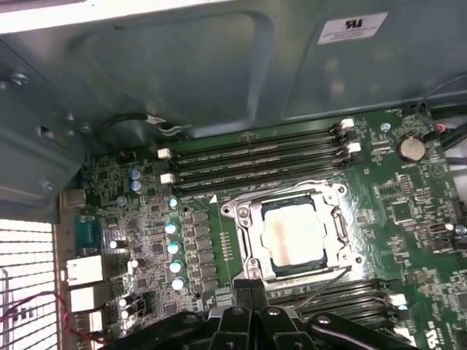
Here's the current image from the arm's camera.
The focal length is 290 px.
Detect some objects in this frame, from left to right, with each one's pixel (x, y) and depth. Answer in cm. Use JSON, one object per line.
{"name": "black cable", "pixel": [114, 119], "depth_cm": 18.5}
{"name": "green motherboard", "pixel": [160, 209], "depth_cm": 23.0}
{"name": "black RAM slot", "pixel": [256, 179], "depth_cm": 23.3}
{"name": "black RAM slot", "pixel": [256, 154], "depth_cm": 23.8}
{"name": "black RAM slot", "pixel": [263, 170], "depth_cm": 23.7}
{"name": "silver CPU processor", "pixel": [295, 235], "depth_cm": 21.9}
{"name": "black RAM slot", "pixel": [300, 160], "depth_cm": 23.8}
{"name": "black RAM slot", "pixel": [316, 305], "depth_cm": 21.3}
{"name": "black RAM slot", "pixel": [324, 297], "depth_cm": 21.4}
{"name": "black RAM slot", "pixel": [349, 310], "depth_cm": 21.2}
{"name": "black RAM slot", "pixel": [350, 287], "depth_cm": 21.7}
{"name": "black RAM slot", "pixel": [360, 312], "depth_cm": 21.1}
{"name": "black RAM slot", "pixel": [374, 322], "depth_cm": 20.8}

